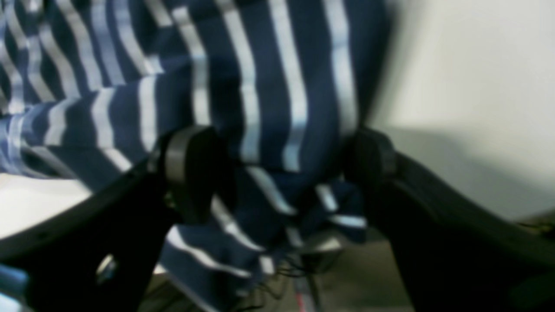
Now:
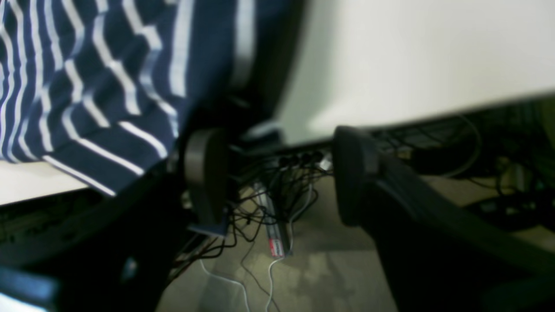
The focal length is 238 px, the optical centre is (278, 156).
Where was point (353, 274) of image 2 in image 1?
out of view
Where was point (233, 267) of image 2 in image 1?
out of view
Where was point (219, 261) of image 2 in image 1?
out of view
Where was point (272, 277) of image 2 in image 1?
out of view
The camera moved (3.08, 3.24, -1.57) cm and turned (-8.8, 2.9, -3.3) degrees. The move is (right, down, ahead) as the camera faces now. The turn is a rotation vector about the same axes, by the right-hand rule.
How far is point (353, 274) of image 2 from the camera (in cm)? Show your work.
In image 1: out of view, so can't triangulate
Depth ≈ 84.6 cm
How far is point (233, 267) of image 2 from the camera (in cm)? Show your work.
In image 1: out of view, so can't triangulate
Depth ≈ 100.4 cm
